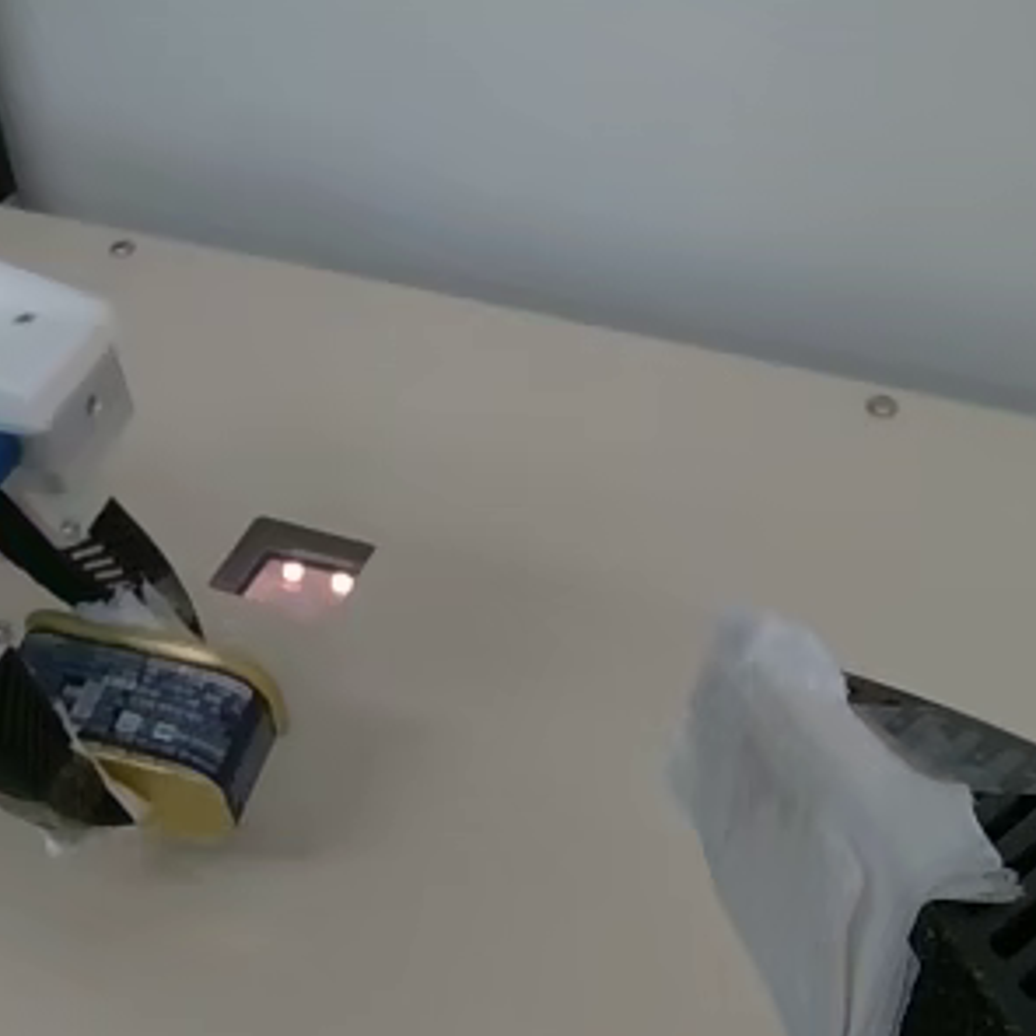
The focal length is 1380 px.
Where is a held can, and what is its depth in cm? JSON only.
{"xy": [159, 719], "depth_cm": 44.3}
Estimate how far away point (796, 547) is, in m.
0.61
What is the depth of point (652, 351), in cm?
71.5
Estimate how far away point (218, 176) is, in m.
0.83
